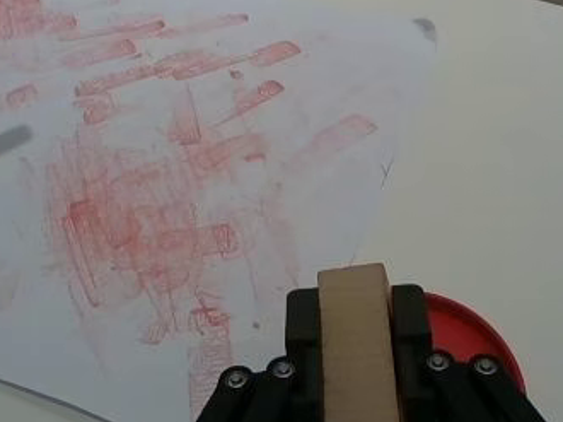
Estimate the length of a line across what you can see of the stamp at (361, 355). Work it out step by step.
Physical span ≈ 1.6 cm
Edges: (321, 360), (390, 353)
Span in the image = √((390 − 321)² + (360 − 353)²) = 69 px
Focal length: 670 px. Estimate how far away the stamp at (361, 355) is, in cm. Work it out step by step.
Distance = focal length × physical span / span in the image = 670 × 1.6 / 69 = 15.5 cm
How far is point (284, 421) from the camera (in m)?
0.140
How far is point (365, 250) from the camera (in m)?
0.235
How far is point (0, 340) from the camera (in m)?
0.213
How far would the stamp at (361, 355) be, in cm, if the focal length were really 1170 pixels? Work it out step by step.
Distance = focal length × physical span / span in the image = 1170 × 1.6 / 69 = 27.1 cm
